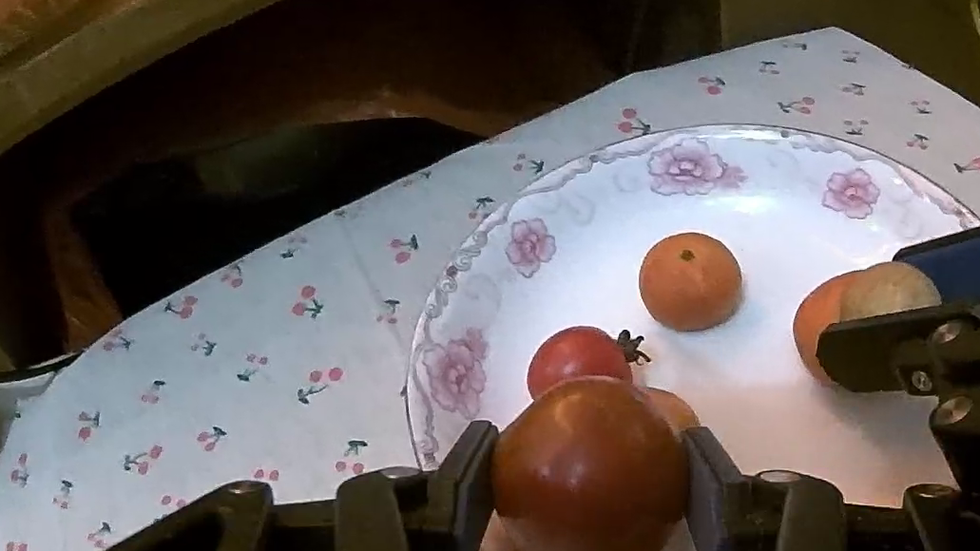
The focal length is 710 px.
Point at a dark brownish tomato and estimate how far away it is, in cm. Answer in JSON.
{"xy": [587, 471], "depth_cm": 12.4}
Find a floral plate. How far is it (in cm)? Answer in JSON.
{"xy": [804, 210], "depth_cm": 23.9}
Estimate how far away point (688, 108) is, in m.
0.306
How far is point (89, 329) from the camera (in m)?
0.281
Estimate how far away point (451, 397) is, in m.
0.194
